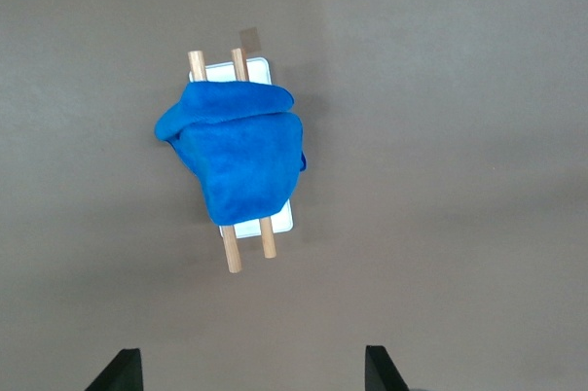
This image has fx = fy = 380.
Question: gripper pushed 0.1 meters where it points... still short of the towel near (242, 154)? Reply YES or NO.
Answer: YES

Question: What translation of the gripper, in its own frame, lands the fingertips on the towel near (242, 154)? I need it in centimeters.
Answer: 2.9 to the left, 10.2 up, 24.7 forward

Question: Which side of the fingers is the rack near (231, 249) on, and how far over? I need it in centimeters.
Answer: 4.5 to the left

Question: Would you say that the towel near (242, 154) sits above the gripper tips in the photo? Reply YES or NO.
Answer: YES

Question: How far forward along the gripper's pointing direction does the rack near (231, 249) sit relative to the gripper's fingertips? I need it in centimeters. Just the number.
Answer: 26.4

